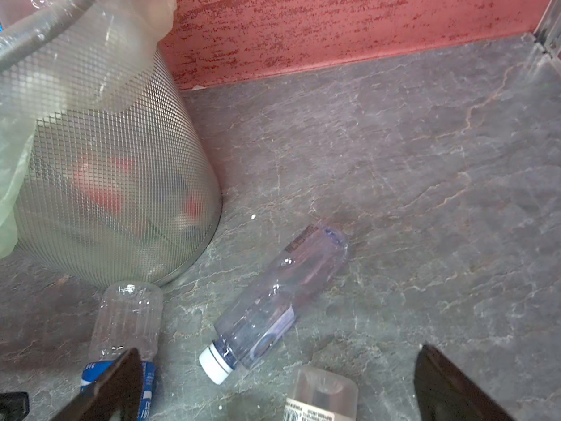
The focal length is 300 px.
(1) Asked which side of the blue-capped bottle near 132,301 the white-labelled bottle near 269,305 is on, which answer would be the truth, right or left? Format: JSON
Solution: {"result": "right"}
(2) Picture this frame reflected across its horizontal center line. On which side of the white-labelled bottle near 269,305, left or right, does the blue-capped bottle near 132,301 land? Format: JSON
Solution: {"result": "left"}
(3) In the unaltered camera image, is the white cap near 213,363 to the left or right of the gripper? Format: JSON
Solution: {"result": "left"}
